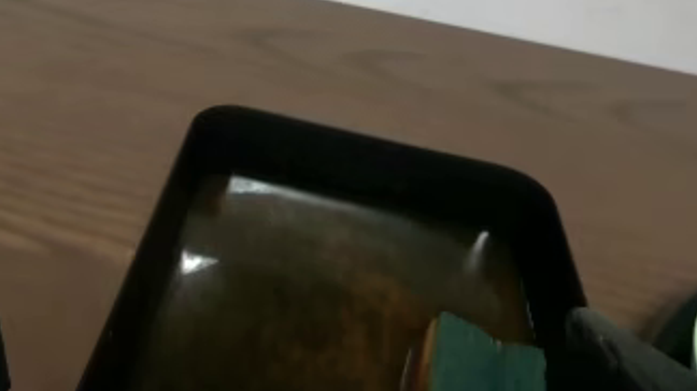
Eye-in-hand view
left/right shift for the small rectangular tray at pixel (332, 235): Right 2.8 cm
approach-axis distance from fingertips to the small rectangular tray at pixel (332, 235): 22.1 cm
